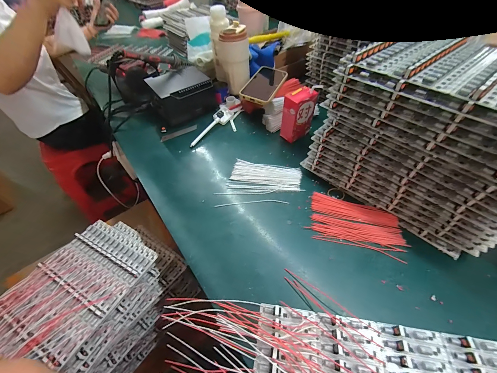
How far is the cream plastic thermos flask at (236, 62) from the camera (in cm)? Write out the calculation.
Opposite edges: (231, 24), (237, 95)
Physical size ~ 18.6 cm
Size in pixels = sqrt((237 - 231)**2 + (95 - 24)**2) = 71 px
Focal length ~ 220 px
Depth = focal length * physical size / size in pixels = 220 * 18.6 / 71 = 57.6 cm
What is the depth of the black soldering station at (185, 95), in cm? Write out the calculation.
Opposite edges: (152, 105), (213, 84)
Physical size ~ 16.3 cm
Size in pixels = sqrt((213 - 152)**2 + (105 - 84)**2) = 65 px
Depth = focal length * physical size / size in pixels = 220 * 16.3 / 65 = 55.2 cm
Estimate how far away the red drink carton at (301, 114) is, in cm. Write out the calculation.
Opposite edges: (302, 87), (295, 141)
Physical size ~ 12.3 cm
Size in pixels = sqrt((302 - 295)**2 + (141 - 87)**2) = 54 px
Depth = focal length * physical size / size in pixels = 220 * 12.3 / 54 = 50.1 cm
